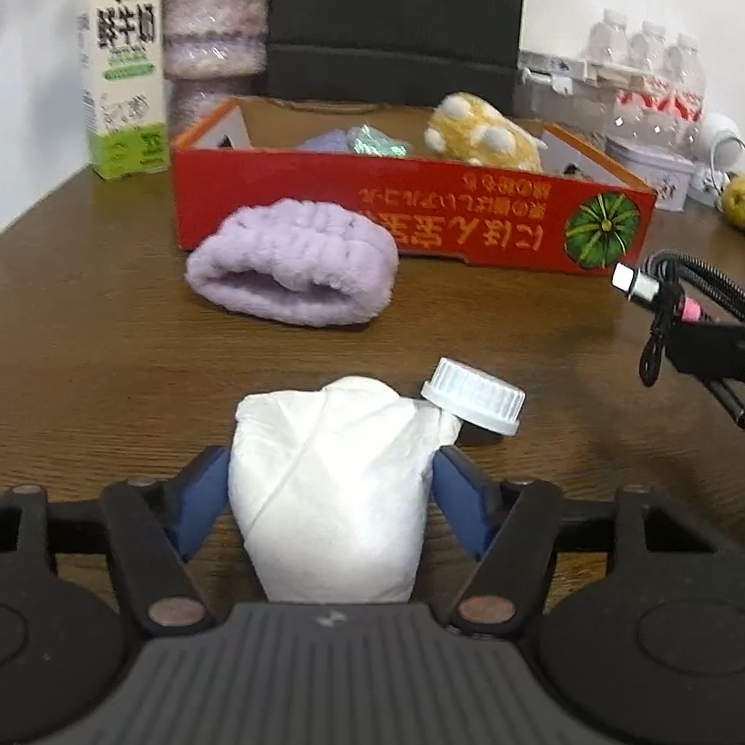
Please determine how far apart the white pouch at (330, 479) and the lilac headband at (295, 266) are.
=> roughly 12.7 cm
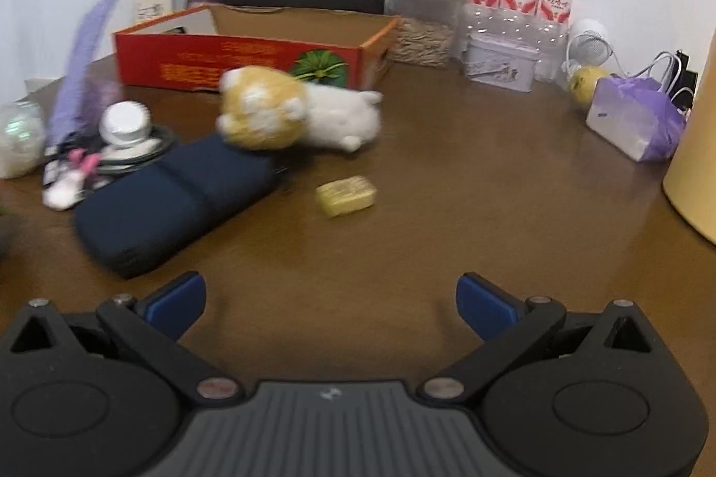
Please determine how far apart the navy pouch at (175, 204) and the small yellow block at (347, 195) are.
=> roughly 10.6 cm
